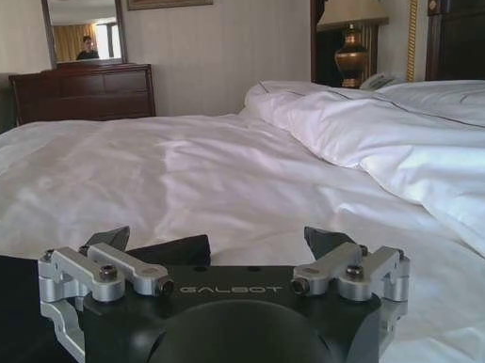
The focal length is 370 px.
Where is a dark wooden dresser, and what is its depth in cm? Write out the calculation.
Location: (111, 92)
Edge pixels: (15, 99), (152, 89)
Apparent size = sqrt((152 - 15)^2 + (99 - 89)^2) = 137 px
True size: about 114.0 cm
Depth = focal length * true size / apparent size = 370 * 114.0 / 137 = 307.9 cm
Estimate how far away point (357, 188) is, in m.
0.616
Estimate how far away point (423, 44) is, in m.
2.033
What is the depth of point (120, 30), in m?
3.389
